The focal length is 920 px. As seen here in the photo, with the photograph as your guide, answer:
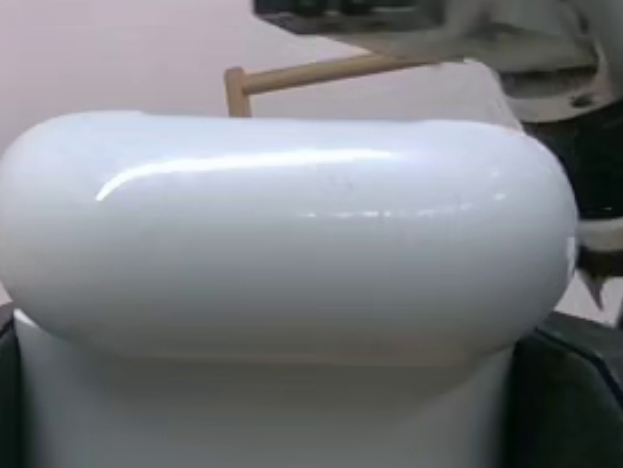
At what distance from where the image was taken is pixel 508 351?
8.8 cm

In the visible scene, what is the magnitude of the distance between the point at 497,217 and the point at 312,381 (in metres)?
0.023

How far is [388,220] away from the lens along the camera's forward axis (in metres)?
0.075

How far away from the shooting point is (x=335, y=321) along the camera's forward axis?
0.252 feet

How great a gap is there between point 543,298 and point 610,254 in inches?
11.72

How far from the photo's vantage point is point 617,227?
35.4 centimetres

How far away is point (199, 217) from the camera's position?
7.4 cm

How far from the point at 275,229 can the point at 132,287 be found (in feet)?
0.042

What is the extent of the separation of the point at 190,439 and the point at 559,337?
35 mm

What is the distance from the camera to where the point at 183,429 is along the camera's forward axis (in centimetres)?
8.6

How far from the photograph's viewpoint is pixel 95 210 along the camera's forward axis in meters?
0.074

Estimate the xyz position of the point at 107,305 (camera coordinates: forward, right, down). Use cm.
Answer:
(7.5, -1.7, 0.6)

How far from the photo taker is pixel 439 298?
7.7 cm

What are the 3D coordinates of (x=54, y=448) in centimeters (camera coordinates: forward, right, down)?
(8.6, -2.5, 2.1)

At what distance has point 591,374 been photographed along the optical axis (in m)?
0.079

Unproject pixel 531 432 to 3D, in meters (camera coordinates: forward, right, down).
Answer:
(0.089, 0.020, 0.019)
